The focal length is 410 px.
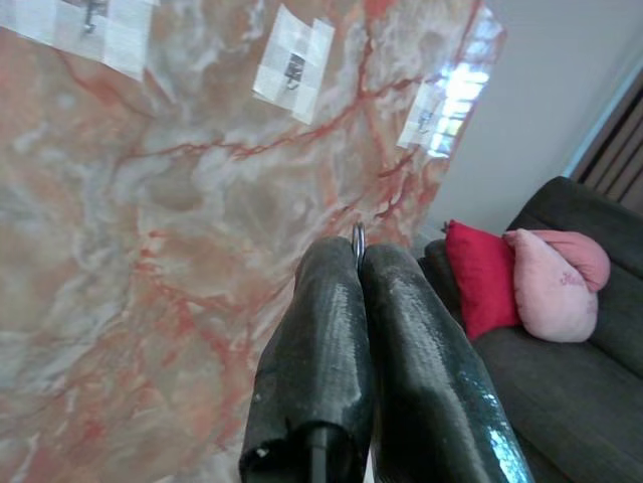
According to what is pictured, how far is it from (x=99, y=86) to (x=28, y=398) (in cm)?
32.7

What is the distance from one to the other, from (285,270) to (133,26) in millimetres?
371

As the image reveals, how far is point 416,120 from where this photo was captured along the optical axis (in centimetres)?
67.4

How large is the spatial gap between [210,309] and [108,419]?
0.594 ft

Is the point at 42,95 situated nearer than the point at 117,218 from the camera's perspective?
Yes

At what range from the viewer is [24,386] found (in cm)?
41.1

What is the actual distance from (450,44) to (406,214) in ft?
1.016

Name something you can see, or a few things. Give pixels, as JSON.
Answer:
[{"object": "small metal key ring", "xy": [359, 238]}]

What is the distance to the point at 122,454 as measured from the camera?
554 mm

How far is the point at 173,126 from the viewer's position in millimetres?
388

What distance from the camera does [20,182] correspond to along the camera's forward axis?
1.064ft

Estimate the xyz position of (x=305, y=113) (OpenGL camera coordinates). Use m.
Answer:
(-0.017, 0.145, -0.492)

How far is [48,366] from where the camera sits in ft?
1.365

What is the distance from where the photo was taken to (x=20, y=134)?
309 mm

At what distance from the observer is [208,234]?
47.8 centimetres

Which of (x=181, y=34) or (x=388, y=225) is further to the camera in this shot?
(x=388, y=225)

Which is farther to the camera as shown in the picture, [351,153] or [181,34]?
[351,153]

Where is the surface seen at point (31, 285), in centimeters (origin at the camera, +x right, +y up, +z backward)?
(-26.0, -4.6, -36.7)
